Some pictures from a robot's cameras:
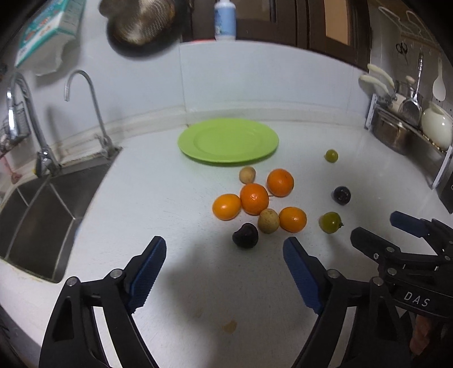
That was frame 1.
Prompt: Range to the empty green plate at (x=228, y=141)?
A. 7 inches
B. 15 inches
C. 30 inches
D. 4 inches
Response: B

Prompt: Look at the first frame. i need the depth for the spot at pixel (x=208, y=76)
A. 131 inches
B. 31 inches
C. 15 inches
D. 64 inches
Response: C

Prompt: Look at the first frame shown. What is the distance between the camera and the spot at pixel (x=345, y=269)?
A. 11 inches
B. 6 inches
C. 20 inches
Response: B

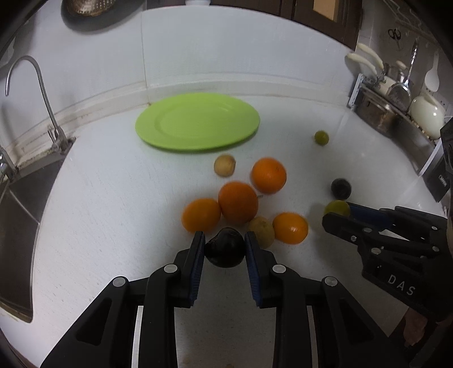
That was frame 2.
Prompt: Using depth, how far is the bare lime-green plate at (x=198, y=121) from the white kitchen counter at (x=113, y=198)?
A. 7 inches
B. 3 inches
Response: A

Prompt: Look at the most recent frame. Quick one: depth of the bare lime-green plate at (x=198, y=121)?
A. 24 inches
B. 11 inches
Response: B

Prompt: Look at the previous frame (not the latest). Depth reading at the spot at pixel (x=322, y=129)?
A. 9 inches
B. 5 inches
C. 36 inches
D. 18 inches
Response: D

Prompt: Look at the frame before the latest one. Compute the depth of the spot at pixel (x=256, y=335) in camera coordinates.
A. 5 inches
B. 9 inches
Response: A

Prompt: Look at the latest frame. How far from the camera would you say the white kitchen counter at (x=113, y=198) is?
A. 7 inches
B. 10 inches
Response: A

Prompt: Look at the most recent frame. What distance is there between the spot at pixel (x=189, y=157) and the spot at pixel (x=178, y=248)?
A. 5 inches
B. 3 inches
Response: A

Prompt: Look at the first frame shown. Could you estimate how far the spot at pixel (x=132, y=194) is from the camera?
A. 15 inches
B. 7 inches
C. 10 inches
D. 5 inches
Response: C

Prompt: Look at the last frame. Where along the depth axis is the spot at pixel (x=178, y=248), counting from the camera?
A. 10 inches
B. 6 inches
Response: B

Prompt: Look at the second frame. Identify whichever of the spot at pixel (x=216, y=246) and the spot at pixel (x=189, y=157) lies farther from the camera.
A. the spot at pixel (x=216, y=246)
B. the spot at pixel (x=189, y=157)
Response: B

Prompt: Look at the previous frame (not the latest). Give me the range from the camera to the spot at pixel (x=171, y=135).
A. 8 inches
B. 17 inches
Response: B

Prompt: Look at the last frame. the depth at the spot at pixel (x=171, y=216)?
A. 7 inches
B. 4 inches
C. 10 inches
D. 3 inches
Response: A

